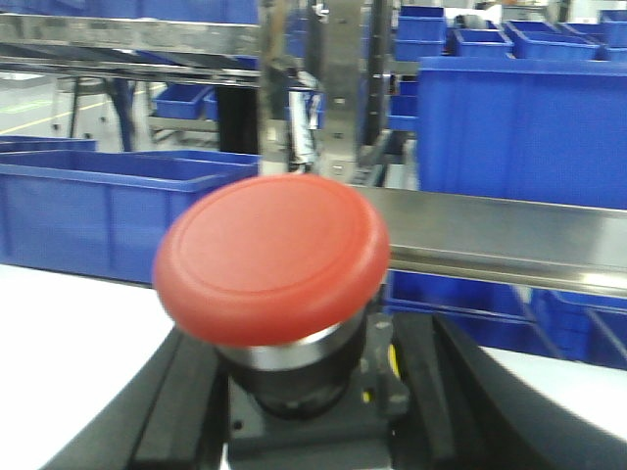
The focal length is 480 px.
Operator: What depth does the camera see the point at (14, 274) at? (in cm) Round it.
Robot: 70 cm
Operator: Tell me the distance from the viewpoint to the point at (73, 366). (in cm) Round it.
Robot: 53 cm
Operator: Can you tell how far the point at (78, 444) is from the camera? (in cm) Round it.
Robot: 7 cm
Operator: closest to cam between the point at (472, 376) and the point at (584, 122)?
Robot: The point at (472, 376)
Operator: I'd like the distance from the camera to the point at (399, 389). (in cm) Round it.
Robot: 9 cm
